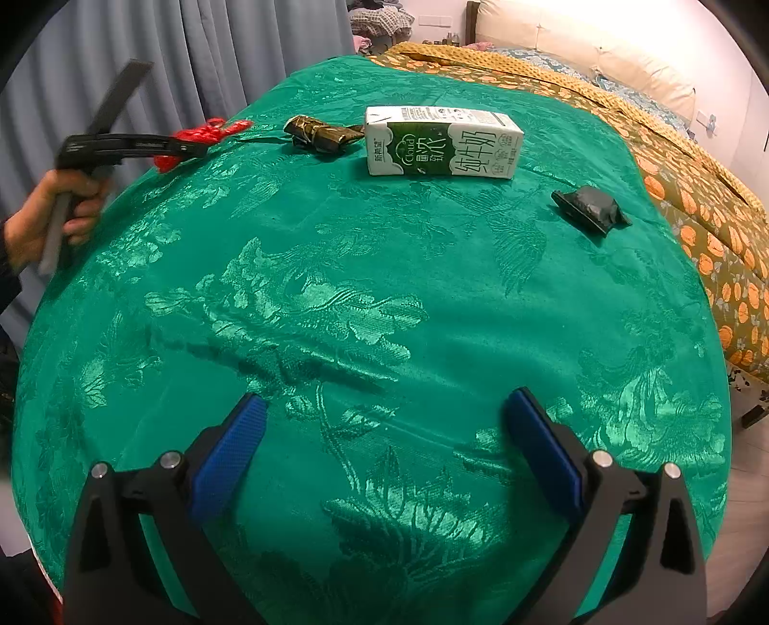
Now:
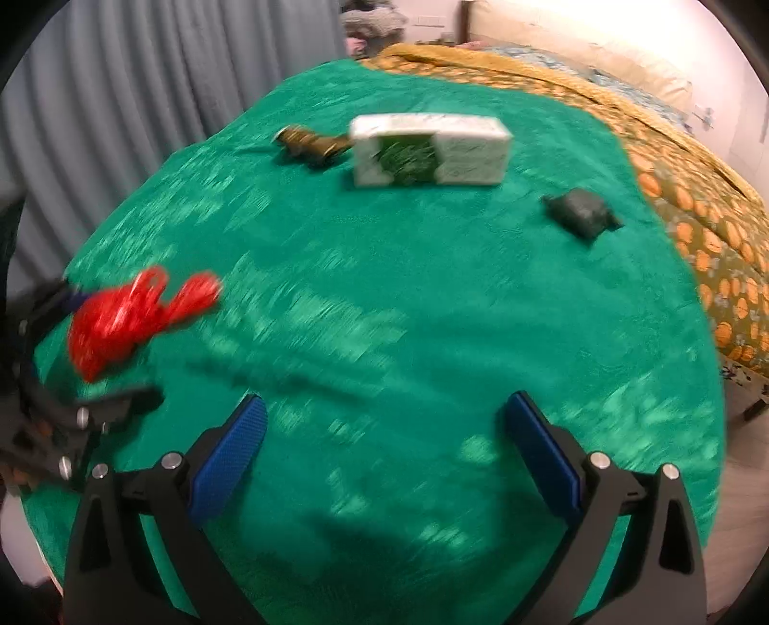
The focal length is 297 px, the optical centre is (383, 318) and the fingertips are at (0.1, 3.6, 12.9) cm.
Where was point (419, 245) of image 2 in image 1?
[432, 235]
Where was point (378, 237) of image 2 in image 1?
[390, 225]
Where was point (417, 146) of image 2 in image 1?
[429, 138]
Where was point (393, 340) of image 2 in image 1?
[407, 327]
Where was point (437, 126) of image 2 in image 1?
[449, 119]
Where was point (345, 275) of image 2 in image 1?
[357, 262]
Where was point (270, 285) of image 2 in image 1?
[279, 271]
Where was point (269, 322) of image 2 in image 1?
[279, 307]
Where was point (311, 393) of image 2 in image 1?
[321, 382]
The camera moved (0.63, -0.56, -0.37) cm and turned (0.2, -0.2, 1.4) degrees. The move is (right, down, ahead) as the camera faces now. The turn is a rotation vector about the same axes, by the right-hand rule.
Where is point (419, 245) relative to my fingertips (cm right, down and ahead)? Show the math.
In image 1: (432, 235)
Lens distortion: small
With the camera's turn undone = (432, 235) rotated by (-0.2, 0.2, -1.4) degrees = (431, 235)
Parallax in x = 431 - 419 = 12 px
Pixels from centre = 431 - 383 = 48 px
Depth = (focal length * move right - pixels from centre * move ahead) / parallax = (297 * 0.63 - 48 * (-0.37)) / 12 = (187.11 - (-17.76)) / 12 = 204.87 / 12 = 17.1 cm
Right of the camera = (x - centre x) * depth / focal length = (419 - 383) * 17.1 / 297 = 2.1 cm
Down from the camera = (y - centre y) * depth / focal length = (245 - 318) * 17.1 / 297 = -4.2 cm
Offset = (right, down, depth) - fingertips = (2.1, -4.2, 17.1) - (0.1, 3.6, 12.9) = (2.0, -7.8, 4.2) cm
If I closed now, would that point be between the fingertips? no
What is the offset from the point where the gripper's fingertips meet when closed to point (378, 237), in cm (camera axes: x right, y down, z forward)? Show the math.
In image 1: (390, 225)
Lens distortion: small
With the camera's turn undone = (390, 225) rotated by (-0.2, 0.2, -1.4) degrees = (389, 226)
Parallax in x = 389 - 378 = 11 px
Pixels from centre = 389 - 383 = 6 px
Depth = (focal length * move right - pixels from centre * move ahead) / parallax = (297 * 0.63 - 6 * (-0.37)) / 11 = (187.11 - (-2.22)) / 11 = 189.33 / 11 = 17.2 cm
Right of the camera = (x - centre x) * depth / focal length = (378 - 383) * 17.2 / 297 = -0.3 cm
Down from the camera = (y - centre y) * depth / focal length = (237 - 318) * 17.2 / 297 = -4.7 cm
Offset = (right, down, depth) - fingertips = (-0.3, -4.7, 17.2) - (0.1, 3.6, 12.9) = (-0.4, -8.3, 4.3) cm
If I closed now, would that point be between the fingertips? no
